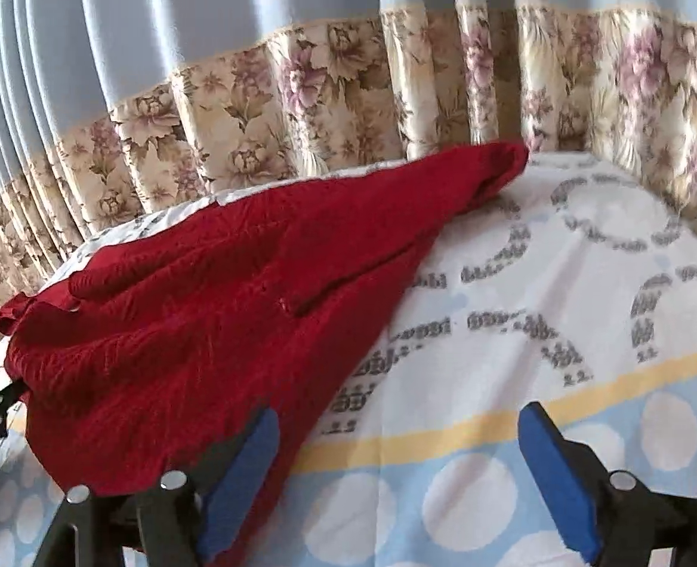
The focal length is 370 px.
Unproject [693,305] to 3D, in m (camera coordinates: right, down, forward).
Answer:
(0.267, 0.012, 0.192)

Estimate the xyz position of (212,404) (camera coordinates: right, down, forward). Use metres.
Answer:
(-0.092, 0.078, 0.223)

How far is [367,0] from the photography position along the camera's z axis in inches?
20.70

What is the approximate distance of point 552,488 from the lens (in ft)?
0.243

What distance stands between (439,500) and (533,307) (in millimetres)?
153

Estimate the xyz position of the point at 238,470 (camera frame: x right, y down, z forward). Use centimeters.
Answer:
(-3.0, 4.9, 8.5)

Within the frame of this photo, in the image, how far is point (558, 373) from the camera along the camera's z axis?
0.192 m

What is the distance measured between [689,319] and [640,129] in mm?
387

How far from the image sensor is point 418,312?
0.874 ft

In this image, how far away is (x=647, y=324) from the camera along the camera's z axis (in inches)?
7.73

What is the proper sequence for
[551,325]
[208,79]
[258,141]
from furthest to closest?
[258,141] > [208,79] > [551,325]

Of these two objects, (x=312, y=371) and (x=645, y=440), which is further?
(x=312, y=371)

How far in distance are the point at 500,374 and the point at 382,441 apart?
82 millimetres

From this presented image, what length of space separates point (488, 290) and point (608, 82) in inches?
20.15

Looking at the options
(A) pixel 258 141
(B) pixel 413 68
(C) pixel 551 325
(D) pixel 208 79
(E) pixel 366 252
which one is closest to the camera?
(C) pixel 551 325

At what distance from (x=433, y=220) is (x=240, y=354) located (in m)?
0.196

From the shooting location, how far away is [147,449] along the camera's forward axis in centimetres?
19.9

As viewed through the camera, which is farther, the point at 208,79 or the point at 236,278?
the point at 208,79

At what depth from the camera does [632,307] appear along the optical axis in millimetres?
212

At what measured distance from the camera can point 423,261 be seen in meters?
0.313

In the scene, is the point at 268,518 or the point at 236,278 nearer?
the point at 268,518

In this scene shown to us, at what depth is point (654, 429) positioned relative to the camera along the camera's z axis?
0.139 metres

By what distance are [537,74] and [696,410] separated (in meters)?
0.562
